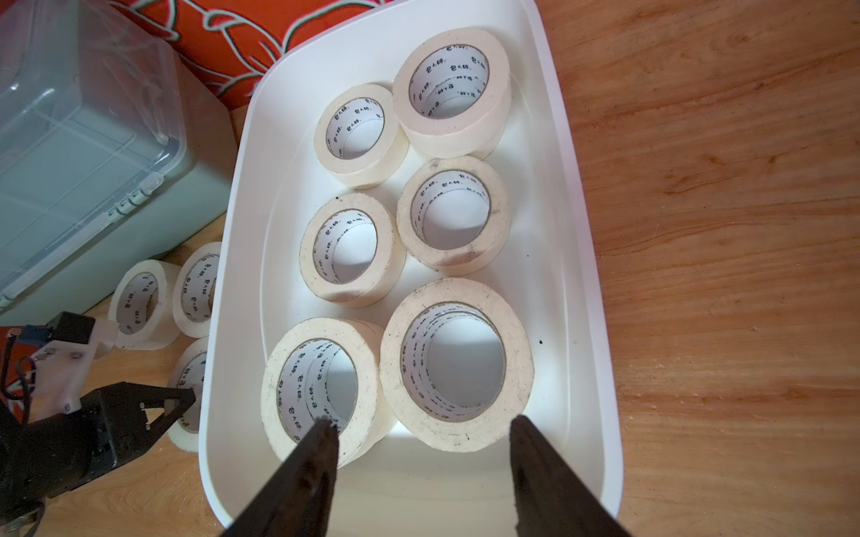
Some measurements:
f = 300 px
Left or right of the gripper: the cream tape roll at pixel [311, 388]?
It's left for the cream tape roll at pixel [311, 388].
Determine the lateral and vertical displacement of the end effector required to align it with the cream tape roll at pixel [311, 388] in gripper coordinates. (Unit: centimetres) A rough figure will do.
The in-plane displacement from the gripper axis to the cream tape roll at pixel [311, 388] amounts to 12 centimetres left and 16 centimetres down.
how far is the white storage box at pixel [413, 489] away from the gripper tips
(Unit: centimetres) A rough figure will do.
The fingertips are 23 centimetres from the white storage box at pixel [413, 489].
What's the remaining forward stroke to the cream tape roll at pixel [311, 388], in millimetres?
About 161 millimetres along the axis.
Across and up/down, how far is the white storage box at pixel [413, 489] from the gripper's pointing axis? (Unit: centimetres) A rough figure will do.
In gripper coordinates, pointing the fingers straight at the white storage box at pixel [413, 489] calls for a shift of 1 centimetre left and 21 centimetres down.
